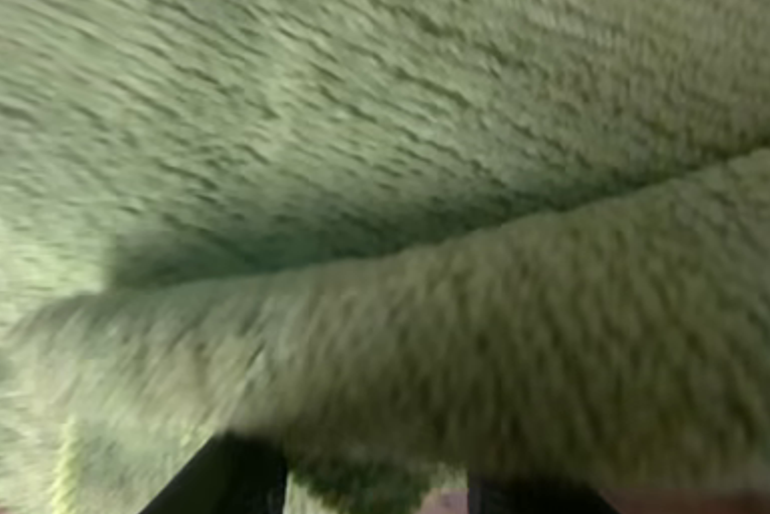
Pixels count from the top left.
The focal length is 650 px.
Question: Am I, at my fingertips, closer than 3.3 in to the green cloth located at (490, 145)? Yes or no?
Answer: yes

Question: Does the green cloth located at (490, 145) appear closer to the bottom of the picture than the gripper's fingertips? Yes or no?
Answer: no

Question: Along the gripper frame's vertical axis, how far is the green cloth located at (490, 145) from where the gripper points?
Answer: 1.6 in up

